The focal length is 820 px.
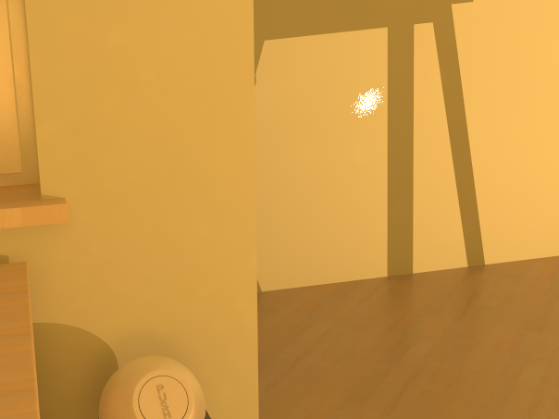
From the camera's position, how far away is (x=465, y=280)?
3.57 meters

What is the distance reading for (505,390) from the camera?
263 cm

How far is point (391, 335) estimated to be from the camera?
9.96ft

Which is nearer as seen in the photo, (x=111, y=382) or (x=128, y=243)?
(x=111, y=382)

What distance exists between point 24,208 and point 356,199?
2033mm

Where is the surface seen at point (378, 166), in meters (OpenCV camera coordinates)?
(0.42, -0.18, 3.47)

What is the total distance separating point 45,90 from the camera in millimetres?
1629

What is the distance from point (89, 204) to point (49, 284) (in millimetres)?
192

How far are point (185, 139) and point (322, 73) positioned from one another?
1.64m

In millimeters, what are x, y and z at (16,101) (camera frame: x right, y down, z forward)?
(-562, -231, 1738)

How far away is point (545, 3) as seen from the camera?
3.52 m

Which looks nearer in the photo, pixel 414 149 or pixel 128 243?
pixel 128 243

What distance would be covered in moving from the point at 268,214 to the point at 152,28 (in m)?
1.77

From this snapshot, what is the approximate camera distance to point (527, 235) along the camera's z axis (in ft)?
12.5

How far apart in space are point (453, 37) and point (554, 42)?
1.62ft

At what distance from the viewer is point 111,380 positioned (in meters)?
1.64

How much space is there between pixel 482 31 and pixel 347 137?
2.39 ft

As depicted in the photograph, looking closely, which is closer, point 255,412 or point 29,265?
point 29,265

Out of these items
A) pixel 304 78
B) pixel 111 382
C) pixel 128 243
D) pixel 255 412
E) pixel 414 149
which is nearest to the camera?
pixel 111 382

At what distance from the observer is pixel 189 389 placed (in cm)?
163

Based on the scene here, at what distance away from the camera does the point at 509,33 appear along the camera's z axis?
350cm

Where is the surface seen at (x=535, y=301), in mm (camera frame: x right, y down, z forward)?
(1035, 371, 3349)

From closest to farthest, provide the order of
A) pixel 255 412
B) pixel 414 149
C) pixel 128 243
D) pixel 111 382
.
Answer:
pixel 111 382 → pixel 128 243 → pixel 255 412 → pixel 414 149
